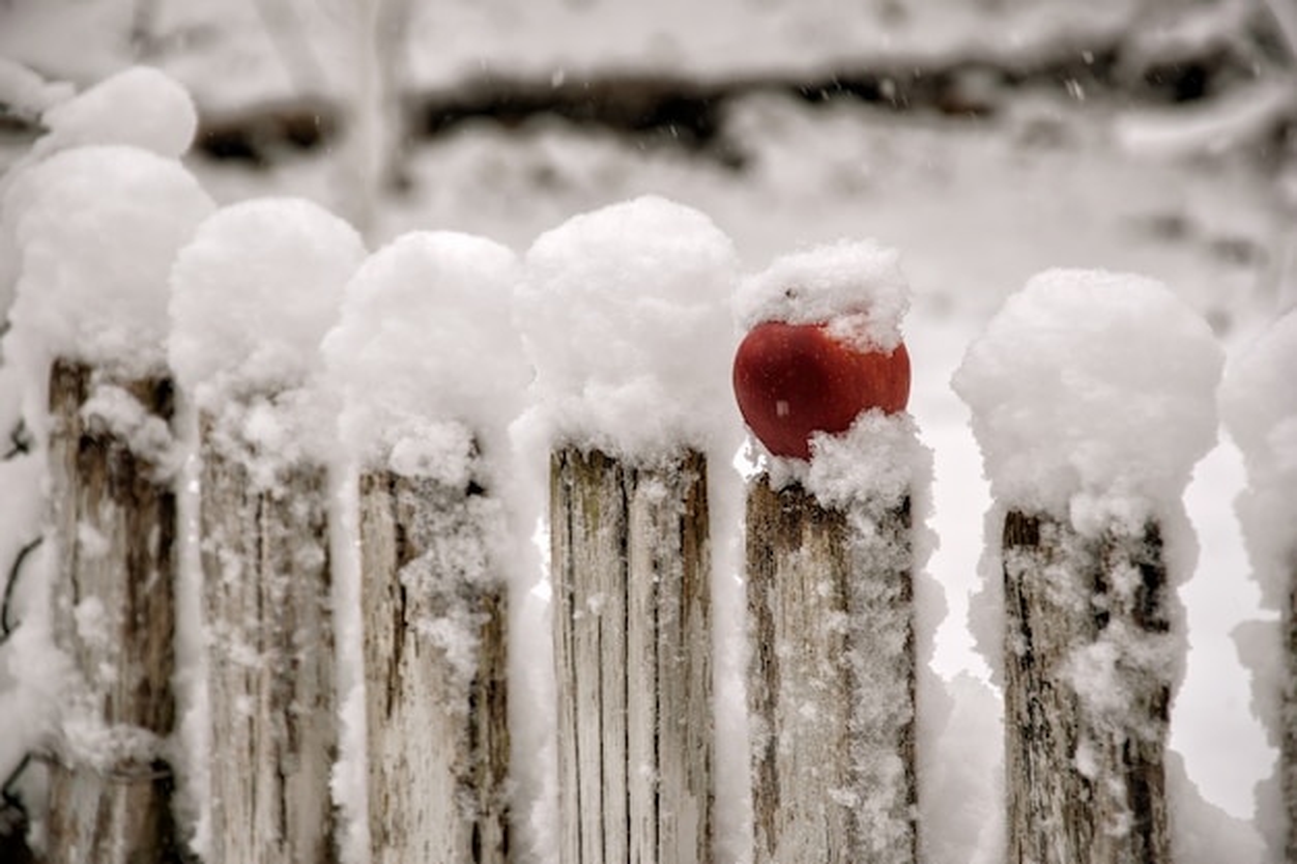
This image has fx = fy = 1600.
range to the red apple near x=813, y=384:
66.5 centimetres.
range to the point at x=649, y=736:
73.9 centimetres.
range to the point at x=628, y=742:
74.4 centimetres.
range to the point at x=1018, y=539:
67.3 centimetres.
range to the point at x=1184, y=340:
65.9 centimetres.
